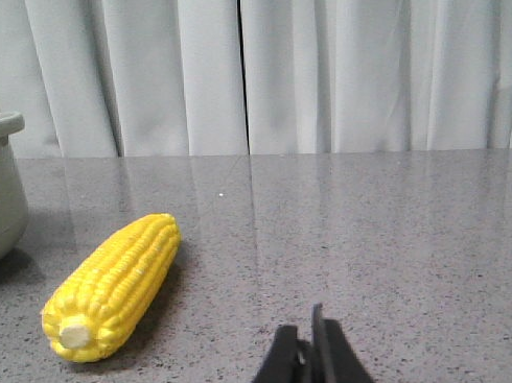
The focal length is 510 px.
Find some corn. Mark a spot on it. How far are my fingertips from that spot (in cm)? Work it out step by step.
Where the fingertips would meet: pixel (313, 362), depth ≈ 11.7 cm
Corn: pixel (92, 312), depth ≈ 27.5 cm
Forward = object depth - fingertip depth = 27.5 - 11.7 = 15.8 cm
Right of the fingertips ≈ -11.3 cm
Down from the fingertips ≈ 1.6 cm
Total distance = sqrt(forward^2 + right^2 + down^2) = sqrt(15.8^2 + (-11.3)^2 + 1.6^2) = 19.5 cm
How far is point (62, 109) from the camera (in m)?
0.75
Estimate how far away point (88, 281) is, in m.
0.28
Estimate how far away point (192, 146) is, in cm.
77.8
